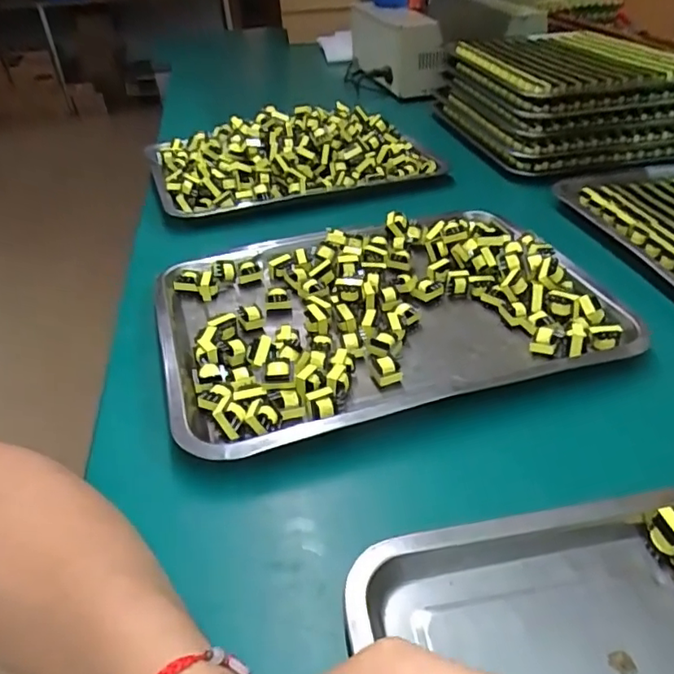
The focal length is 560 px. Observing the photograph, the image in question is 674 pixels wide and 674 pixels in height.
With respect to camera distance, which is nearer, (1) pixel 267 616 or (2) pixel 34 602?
(2) pixel 34 602

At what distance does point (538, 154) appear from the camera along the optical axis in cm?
75.6

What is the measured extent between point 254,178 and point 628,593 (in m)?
0.59

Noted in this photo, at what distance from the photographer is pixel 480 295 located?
53.4 cm

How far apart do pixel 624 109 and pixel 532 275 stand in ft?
1.30

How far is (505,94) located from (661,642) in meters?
0.74

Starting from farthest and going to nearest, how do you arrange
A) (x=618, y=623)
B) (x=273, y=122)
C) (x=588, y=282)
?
1. (x=273, y=122)
2. (x=588, y=282)
3. (x=618, y=623)

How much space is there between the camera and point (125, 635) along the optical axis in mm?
225

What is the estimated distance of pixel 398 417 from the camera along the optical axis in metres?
0.39

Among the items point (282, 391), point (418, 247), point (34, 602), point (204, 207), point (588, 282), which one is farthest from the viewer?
point (204, 207)

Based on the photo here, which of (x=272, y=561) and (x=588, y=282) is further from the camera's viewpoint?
(x=588, y=282)

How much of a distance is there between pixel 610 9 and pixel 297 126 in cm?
112.3

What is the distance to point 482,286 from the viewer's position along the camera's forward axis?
0.54 meters

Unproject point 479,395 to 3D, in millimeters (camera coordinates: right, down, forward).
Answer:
(101, 41, 401)

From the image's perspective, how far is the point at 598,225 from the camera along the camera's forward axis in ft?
2.07

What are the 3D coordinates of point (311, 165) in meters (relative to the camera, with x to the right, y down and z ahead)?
(-0.034, -0.227, 0.748)

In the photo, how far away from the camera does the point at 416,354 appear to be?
18.80 inches

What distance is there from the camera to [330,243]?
58.0 centimetres

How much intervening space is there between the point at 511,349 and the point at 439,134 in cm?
66.4

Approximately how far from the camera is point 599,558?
1.054ft

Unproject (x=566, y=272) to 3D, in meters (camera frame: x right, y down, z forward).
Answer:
(0.208, -0.059, 0.511)

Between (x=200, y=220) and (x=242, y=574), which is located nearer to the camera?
(x=242, y=574)

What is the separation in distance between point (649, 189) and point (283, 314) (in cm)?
48.8
